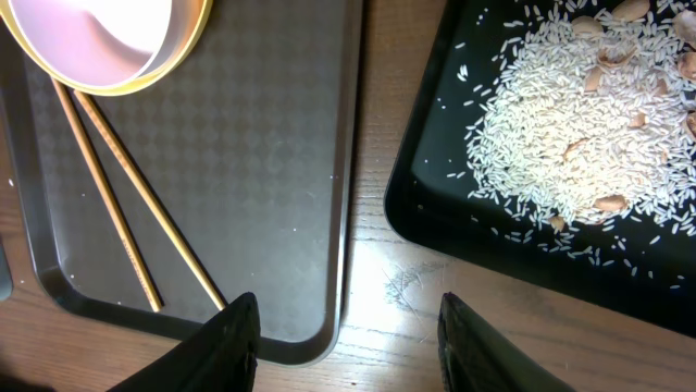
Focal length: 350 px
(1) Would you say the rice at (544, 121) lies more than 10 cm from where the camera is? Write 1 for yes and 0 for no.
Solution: 1
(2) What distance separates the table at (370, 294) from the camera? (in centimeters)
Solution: 28.1 cm
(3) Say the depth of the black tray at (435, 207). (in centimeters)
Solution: 24.9 cm
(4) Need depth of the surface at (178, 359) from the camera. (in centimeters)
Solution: 6.1 cm
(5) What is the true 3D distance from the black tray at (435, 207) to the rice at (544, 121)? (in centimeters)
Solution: 8.6 cm
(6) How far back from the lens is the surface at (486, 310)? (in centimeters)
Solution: 26.3 cm
